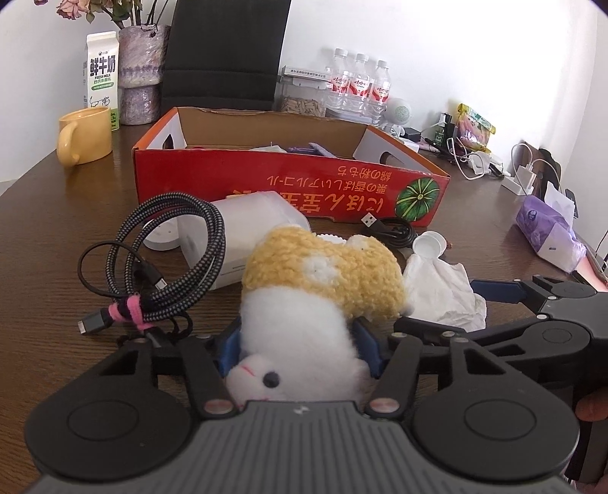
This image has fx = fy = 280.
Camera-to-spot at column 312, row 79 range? 0.520 metres
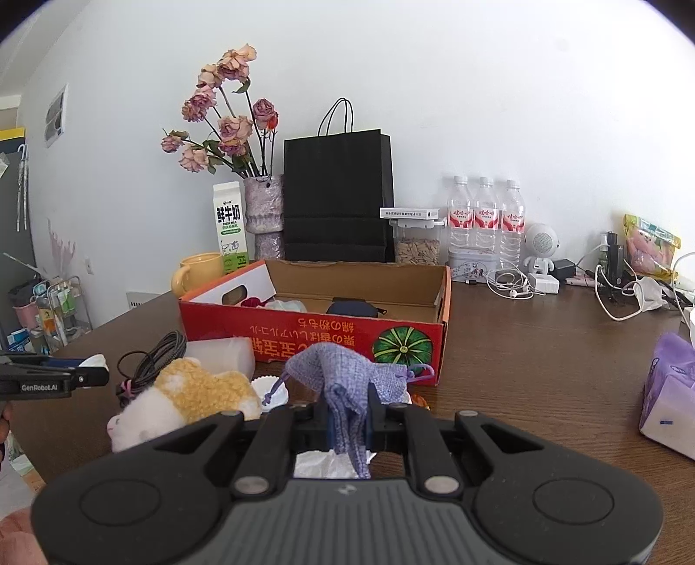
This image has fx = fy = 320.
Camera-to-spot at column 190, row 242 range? 1.029 metres
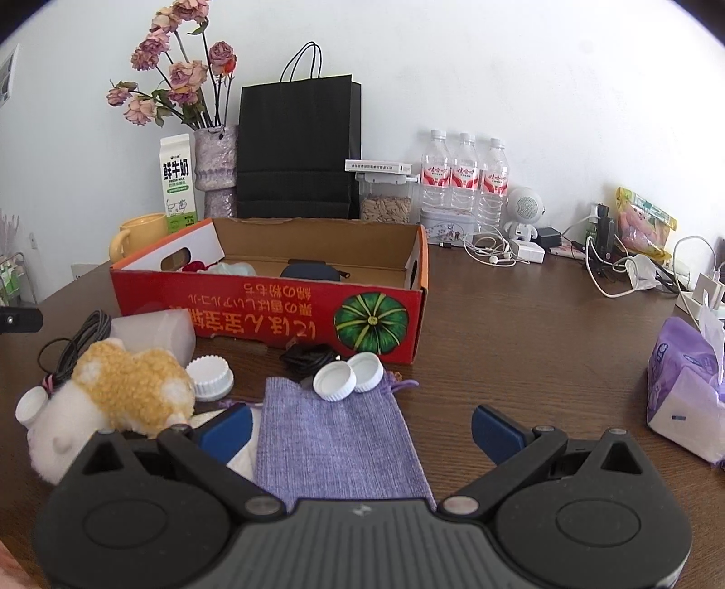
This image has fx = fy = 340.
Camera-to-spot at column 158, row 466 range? 0.073 metres
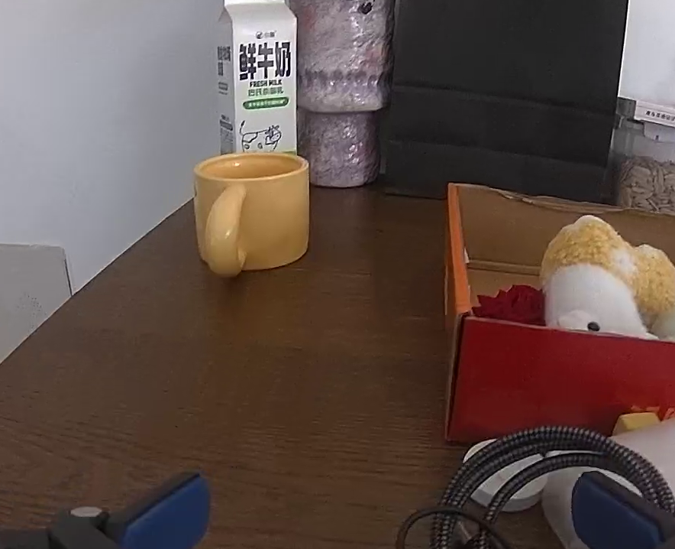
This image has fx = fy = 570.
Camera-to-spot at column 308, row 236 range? 0.529 metres
